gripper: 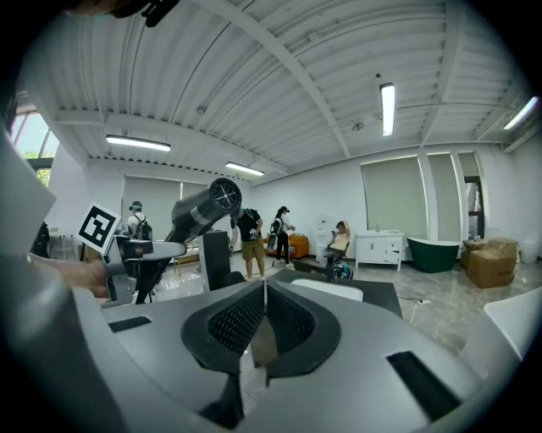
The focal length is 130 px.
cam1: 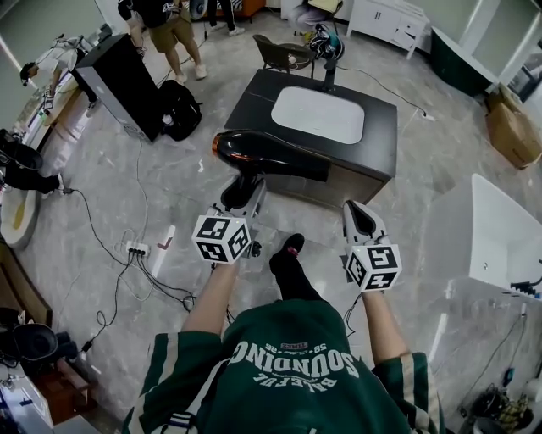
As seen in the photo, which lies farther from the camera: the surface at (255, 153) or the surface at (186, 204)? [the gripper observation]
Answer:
surface at (255, 153)
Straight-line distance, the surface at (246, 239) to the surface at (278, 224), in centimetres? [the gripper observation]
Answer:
105
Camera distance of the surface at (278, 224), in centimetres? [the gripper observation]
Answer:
307
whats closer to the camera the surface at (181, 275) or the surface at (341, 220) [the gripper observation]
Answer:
surface at (181, 275)
